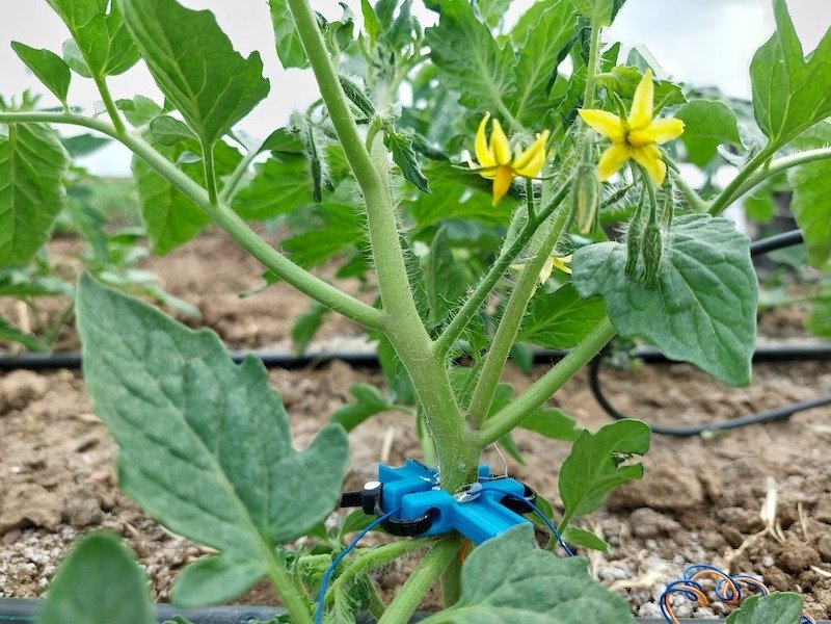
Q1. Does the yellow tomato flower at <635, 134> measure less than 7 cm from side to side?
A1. Yes.

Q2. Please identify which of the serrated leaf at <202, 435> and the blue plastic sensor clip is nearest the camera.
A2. It looks like the serrated leaf is nearer.

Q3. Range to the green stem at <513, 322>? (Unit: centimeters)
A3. 34.2 cm.

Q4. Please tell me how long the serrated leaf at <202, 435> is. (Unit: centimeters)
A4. I make the serrated leaf at <202, 435> about 7.1 cm.

